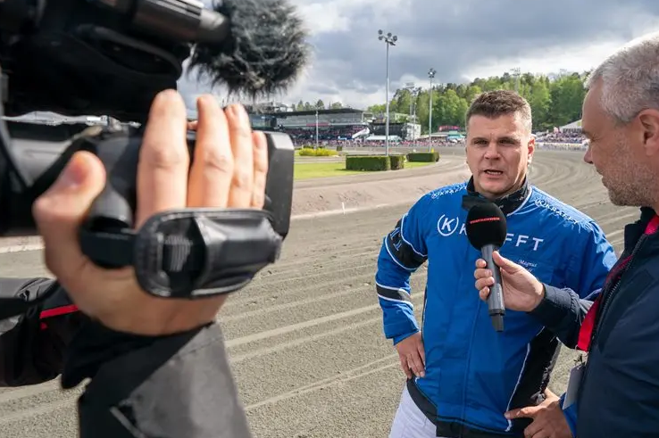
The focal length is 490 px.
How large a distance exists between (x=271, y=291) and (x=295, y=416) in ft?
10.8

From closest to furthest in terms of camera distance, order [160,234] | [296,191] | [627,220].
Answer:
1. [160,234]
2. [627,220]
3. [296,191]

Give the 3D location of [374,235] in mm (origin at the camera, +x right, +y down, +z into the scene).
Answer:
(1051, 384, 11330)

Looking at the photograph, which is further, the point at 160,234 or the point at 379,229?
the point at 379,229

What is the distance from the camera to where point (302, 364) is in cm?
497

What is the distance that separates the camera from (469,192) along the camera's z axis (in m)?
2.85

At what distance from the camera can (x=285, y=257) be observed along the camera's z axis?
9507mm

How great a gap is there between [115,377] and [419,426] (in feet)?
7.35

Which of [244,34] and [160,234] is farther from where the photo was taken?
[244,34]

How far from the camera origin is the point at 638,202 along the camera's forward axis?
1794mm

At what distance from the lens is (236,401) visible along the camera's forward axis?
959 millimetres

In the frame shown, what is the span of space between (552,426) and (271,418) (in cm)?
240

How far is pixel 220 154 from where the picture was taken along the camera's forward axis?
0.83 metres

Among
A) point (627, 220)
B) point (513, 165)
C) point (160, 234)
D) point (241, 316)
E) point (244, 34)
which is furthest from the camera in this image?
point (627, 220)

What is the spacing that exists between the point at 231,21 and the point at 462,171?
28239mm

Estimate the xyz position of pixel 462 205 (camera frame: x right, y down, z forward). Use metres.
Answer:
(0.75, -0.08, 2.71)

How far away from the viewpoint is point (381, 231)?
39.0 ft

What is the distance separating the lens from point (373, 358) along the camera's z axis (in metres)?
5.06

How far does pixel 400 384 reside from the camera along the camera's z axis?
4.50m

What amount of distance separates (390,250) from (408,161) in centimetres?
3658

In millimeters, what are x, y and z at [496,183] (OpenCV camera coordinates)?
(937, -200, 2701)

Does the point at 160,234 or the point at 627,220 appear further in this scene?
the point at 627,220

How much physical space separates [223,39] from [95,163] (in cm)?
39
